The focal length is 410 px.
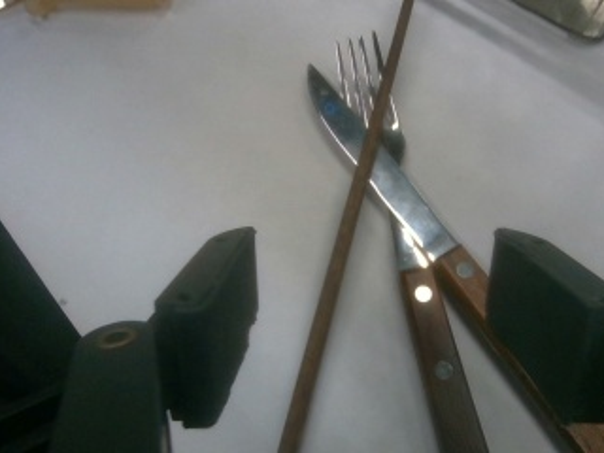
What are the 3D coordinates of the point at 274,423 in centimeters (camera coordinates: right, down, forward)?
(-1.0, 7.1, 14.8)

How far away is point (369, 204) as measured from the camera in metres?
0.171

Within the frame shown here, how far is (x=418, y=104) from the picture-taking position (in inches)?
7.25

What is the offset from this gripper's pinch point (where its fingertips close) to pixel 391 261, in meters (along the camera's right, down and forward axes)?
(0.018, 0.007, 0.050)

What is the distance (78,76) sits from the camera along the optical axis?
0.728ft

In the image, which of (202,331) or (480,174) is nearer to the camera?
(202,331)

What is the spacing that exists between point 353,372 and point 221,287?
0.091 meters

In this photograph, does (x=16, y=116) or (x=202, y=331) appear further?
(x=16, y=116)

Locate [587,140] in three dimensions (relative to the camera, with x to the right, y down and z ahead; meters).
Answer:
(0.122, -0.037, 0.165)

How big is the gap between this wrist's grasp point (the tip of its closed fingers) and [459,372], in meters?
0.060

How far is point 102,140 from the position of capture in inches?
8.06

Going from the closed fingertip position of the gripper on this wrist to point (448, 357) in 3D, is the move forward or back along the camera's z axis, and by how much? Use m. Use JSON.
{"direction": "forward", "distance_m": 0.026}

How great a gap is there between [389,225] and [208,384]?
112mm

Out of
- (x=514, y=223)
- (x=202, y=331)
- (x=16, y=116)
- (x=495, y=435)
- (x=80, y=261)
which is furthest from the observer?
(x=16, y=116)

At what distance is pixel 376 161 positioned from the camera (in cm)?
17.2

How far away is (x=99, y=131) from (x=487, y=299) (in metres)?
0.192

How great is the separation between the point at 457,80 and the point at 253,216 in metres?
0.113

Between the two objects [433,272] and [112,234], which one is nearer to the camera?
[433,272]

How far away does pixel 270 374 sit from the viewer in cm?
15.4

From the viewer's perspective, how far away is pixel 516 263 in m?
0.081

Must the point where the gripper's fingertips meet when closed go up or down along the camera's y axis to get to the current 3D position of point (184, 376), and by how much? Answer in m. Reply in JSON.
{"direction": "down", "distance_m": 0.019}

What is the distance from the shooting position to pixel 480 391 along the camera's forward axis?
14.0 cm

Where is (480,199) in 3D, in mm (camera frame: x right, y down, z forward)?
(74, -11, 164)

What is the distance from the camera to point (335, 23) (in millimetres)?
208

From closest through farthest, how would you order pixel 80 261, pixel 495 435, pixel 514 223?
pixel 495 435
pixel 514 223
pixel 80 261

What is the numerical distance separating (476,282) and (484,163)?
5.6cm

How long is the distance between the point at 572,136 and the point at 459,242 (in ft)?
0.244
